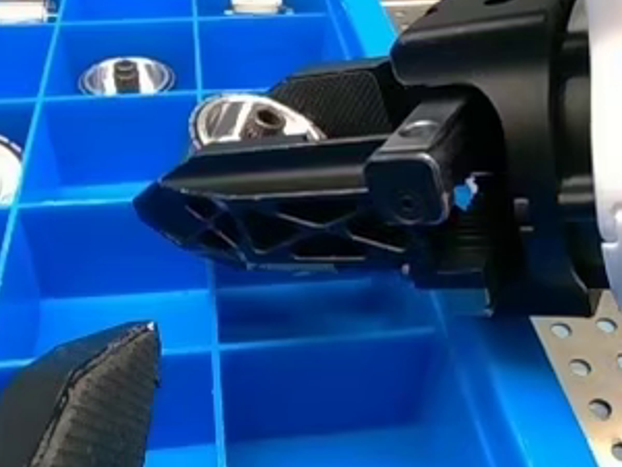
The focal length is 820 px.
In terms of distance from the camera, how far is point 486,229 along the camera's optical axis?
148 mm

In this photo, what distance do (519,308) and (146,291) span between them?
116mm

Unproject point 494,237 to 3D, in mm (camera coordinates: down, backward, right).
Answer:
(1, -148, 33)

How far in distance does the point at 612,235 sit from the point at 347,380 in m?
0.080

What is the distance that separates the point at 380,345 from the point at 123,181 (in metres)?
0.127

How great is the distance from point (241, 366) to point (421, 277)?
0.051 m

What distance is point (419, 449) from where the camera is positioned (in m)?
0.201

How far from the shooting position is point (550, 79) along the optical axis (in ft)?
0.432

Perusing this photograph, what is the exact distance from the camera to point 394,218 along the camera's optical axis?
5.46 inches

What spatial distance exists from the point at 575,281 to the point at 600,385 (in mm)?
102

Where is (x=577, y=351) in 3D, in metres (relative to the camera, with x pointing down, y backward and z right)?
(0.035, -0.242, 0.079)

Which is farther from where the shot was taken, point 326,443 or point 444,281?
point 326,443

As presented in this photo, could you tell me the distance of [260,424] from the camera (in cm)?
19.7

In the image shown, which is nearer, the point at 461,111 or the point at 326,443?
the point at 461,111

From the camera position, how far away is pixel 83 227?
0.719 ft

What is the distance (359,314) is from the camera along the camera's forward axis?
227 millimetres

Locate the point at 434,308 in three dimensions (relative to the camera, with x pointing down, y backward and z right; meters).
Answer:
(0.017, -0.182, 0.028)

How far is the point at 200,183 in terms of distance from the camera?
0.556ft

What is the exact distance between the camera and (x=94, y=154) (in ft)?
0.870

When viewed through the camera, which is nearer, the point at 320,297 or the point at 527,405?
the point at 527,405

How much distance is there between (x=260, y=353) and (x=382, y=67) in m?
0.074
